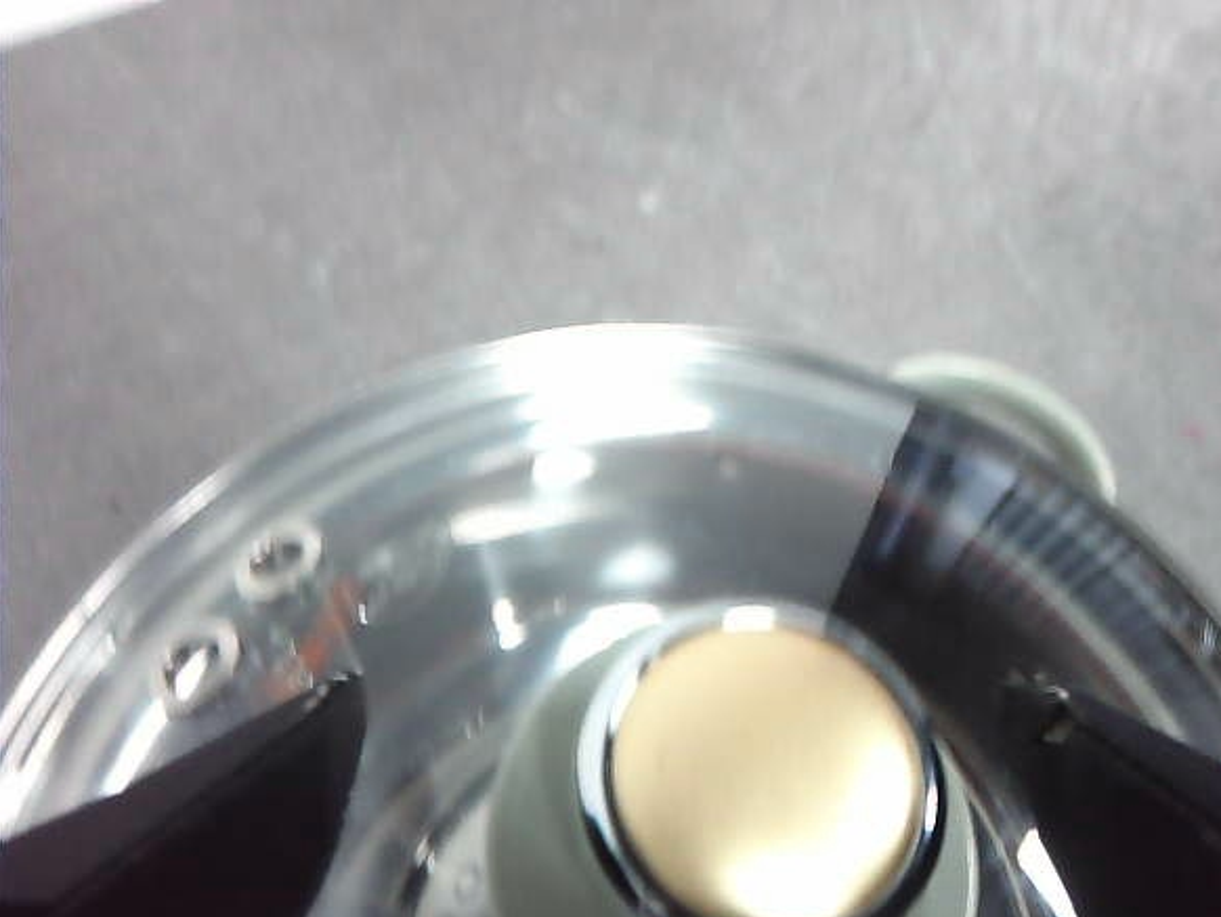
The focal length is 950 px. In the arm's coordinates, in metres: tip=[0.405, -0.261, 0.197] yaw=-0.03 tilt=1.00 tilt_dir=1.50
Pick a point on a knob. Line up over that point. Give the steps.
Knob: at (766, 787)
Where the gripper would land: (684, 697)
Gap right in the picture ≈ 0.009 m
Gap up in the picture ≈ -0.015 m
Picture right, in the arm's axes = (cos(yaw), sin(yaw)) = (cos(-0.03), sin(-0.03)) = (1.000, -0.030)
Picture up, in the arm's axes = (-sin(yaw), cos(yaw)) = (0.030, 1.000)
Move = gap right × picture right + gap up × picture up = 0.009 × (1.000, -0.030) + (-0.015) × (0.030, 1.000) = (0.009, -0.015) m
Goal = tip + move = (0.405, -0.261) + (0.009, -0.015) = (0.414, -0.276) m
Distance to move = √(0.009² + (-0.015)²) = 0.017 m
Already lined up (within 0.02 m)? 0.017 < 0.02, so yes
